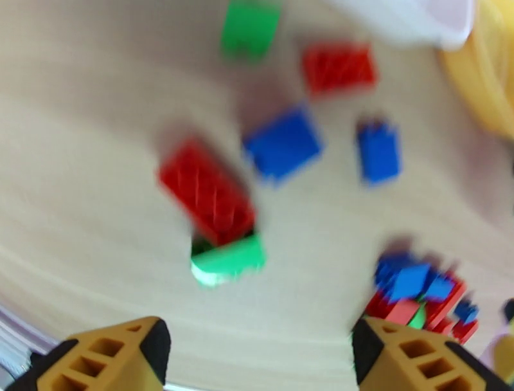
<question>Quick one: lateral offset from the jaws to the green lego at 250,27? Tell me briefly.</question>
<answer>That's 0.7 cm to the left.</answer>
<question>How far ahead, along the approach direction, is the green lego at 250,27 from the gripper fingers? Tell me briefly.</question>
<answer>Approximately 11.1 cm.</answer>
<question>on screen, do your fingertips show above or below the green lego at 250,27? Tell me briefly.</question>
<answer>In the photo, the fingertips are below the green lego at 250,27.</answer>
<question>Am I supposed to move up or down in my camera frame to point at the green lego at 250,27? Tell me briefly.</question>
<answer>Up, toward the green lego at 250,27.</answer>
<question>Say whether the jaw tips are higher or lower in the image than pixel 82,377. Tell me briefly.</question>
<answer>In the image, the jaw tips appear higher than pixel 82,377.</answer>
